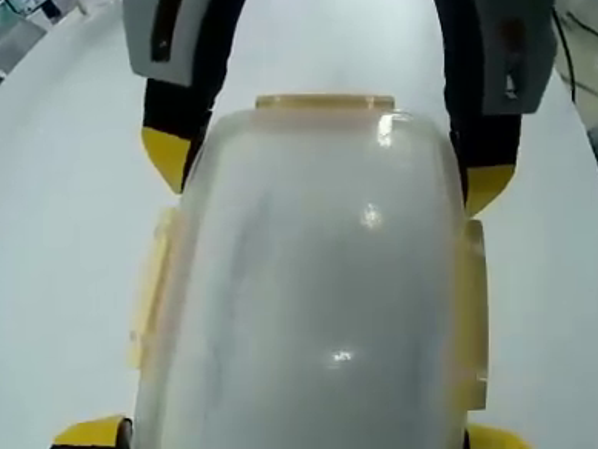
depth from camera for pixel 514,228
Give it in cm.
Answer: 17.4 cm
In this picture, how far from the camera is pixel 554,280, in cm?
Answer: 15.4 cm
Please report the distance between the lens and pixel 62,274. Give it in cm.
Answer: 20.7 cm
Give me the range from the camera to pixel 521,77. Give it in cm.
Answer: 7.1 cm
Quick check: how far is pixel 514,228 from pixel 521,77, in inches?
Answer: 5.2 in
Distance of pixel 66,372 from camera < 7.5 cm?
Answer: no
